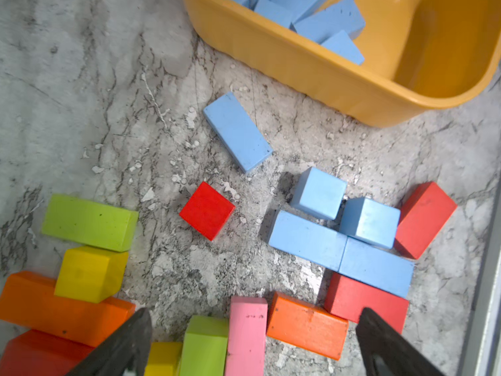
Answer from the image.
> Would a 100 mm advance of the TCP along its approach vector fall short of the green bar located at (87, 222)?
No
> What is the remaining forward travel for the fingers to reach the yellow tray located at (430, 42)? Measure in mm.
Around 172 mm to go.
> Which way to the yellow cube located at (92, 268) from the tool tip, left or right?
Left.
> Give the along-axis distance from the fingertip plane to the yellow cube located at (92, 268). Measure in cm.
Still 4.6 cm.
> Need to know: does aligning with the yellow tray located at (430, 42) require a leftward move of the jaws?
No
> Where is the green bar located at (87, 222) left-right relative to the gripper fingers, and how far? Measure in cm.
My estimate is 11.6 cm to the left.
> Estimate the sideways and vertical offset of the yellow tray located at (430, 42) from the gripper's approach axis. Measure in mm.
It's 161 mm to the right and 110 mm up in the gripper's frame.
